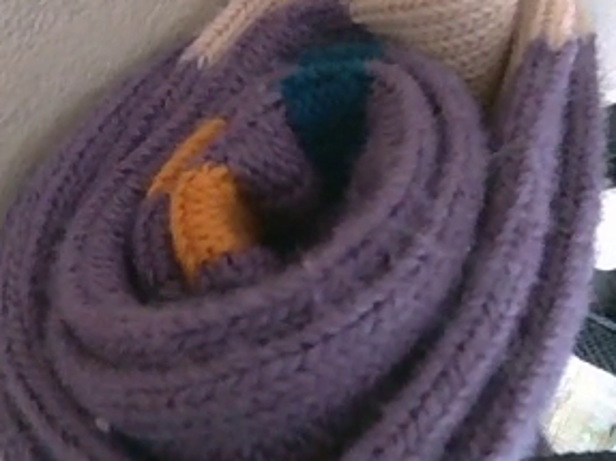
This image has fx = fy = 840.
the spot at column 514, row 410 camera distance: 2.5 in
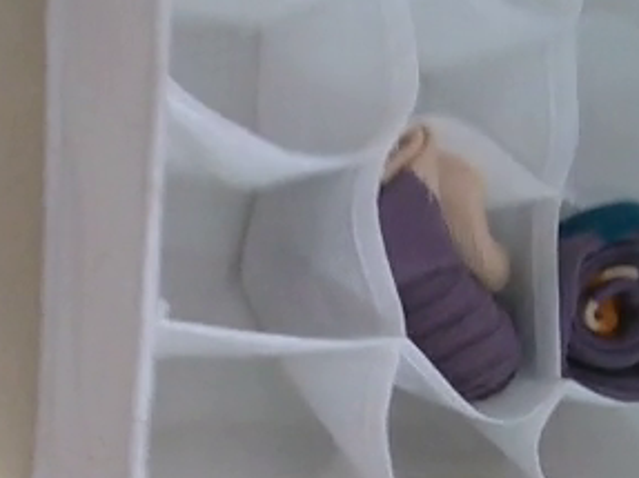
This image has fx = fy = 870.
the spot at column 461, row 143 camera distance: 11.5 in
